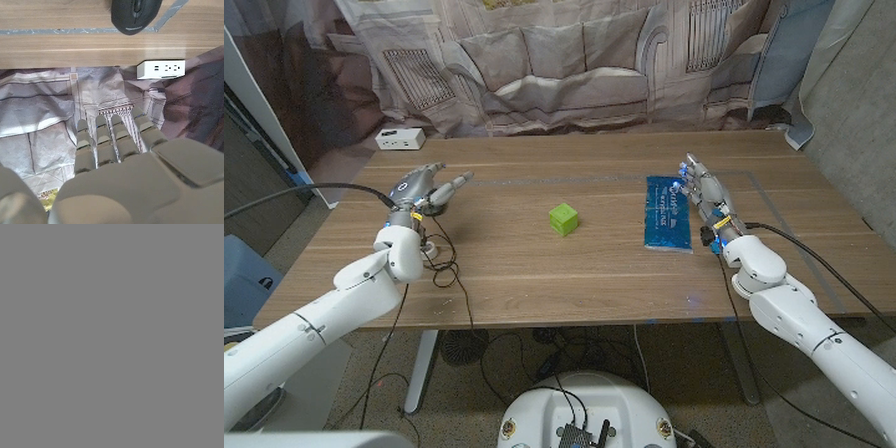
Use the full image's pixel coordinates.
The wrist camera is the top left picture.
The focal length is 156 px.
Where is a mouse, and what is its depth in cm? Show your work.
Position in the image: (136, 14)
Opposite edges: (111, 17), (154, 17)
Size in the image = 154 - 111 = 43 px
Physical size ≈ 5.3 cm
Depth = focal length × physical size / size in the image = 156 × 5.3 / 43 = 19.2 cm
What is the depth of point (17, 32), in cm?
28.2
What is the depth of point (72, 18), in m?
0.240
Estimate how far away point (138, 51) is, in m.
0.410
